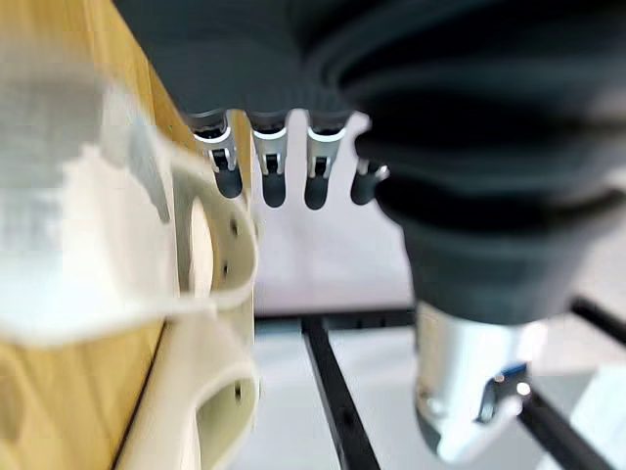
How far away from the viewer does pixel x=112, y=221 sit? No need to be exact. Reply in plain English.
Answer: Measured from the camera, pixel x=112, y=221 is 15 cm away.
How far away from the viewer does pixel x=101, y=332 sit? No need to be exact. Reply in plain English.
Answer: Measured from the camera, pixel x=101, y=332 is 15 cm away.
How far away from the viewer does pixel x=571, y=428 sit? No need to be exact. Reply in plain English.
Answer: Measured from the camera, pixel x=571, y=428 is 25 cm away.
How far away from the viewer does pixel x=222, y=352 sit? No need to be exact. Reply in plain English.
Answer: Measured from the camera, pixel x=222, y=352 is 23 cm away.
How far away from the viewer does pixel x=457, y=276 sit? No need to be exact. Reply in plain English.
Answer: Measured from the camera, pixel x=457, y=276 is 6 cm away.
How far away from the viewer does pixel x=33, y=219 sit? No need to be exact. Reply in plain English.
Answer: Measured from the camera, pixel x=33, y=219 is 10 cm away.
